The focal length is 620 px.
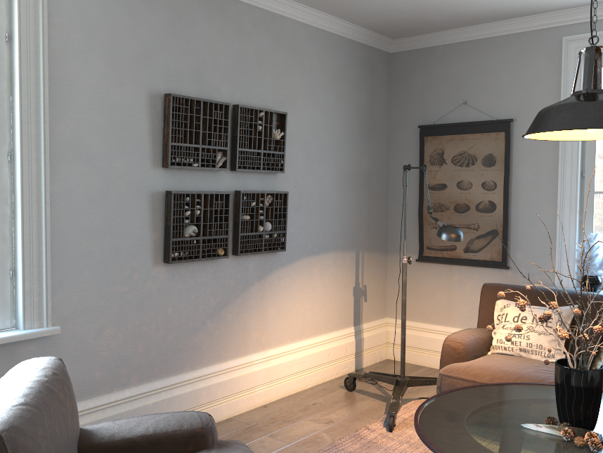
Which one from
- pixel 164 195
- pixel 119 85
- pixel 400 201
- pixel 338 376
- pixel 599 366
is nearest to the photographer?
pixel 599 366

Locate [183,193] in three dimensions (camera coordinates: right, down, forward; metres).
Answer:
(-0.68, -0.19, 3.58)

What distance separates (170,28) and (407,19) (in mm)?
1953

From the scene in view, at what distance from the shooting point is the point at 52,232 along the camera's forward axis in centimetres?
303

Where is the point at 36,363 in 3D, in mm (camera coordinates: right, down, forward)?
(-979, 504, 2286)

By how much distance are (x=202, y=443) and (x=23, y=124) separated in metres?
1.67

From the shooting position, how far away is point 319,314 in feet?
15.5

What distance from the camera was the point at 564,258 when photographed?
178 inches

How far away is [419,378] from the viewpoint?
425 cm

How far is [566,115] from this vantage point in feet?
7.51

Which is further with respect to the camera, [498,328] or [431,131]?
[431,131]

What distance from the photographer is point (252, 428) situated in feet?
12.4

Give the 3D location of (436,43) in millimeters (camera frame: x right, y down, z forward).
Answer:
(1096, -1486, 5098)

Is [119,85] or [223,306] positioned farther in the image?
[223,306]

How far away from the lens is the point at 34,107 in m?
2.92

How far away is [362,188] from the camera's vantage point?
513 cm

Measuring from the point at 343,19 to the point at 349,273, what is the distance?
1966mm

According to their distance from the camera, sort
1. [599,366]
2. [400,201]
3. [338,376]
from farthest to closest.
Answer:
1. [400,201]
2. [338,376]
3. [599,366]

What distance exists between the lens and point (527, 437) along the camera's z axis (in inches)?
96.0

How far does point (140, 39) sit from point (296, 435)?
2431 millimetres

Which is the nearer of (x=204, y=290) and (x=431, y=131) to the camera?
(x=204, y=290)

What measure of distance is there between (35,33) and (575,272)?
12.4ft

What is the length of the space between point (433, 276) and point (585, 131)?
2677mm
